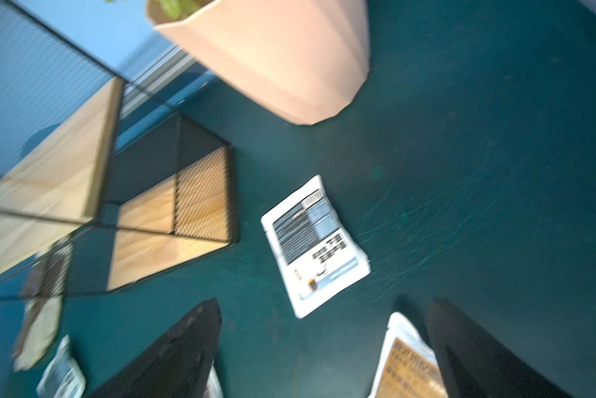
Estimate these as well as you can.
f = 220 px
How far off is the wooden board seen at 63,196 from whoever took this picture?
0.215 m
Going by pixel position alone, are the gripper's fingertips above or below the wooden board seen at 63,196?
below
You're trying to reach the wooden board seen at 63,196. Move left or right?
left
